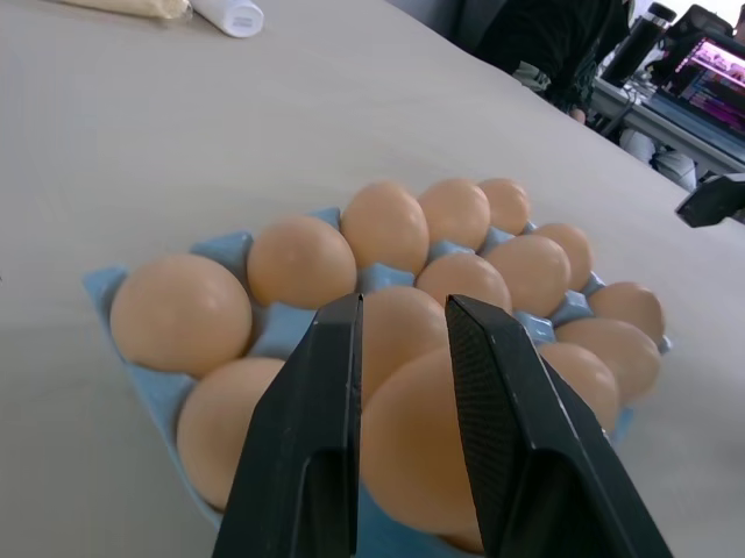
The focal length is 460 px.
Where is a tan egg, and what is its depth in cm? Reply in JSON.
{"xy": [182, 308], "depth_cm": 12.9}
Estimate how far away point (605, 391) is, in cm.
15.1
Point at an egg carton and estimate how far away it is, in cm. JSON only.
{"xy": [283, 324], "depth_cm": 14.6}
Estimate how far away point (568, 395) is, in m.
0.07
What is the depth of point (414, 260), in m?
0.19
